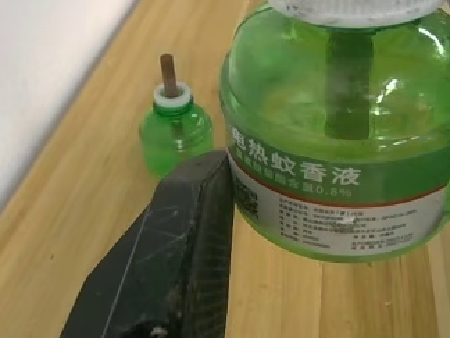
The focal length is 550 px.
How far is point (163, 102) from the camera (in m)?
0.294
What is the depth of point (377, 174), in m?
0.076
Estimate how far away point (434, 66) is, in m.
0.078
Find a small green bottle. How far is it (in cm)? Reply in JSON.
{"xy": [175, 125], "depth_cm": 29.8}
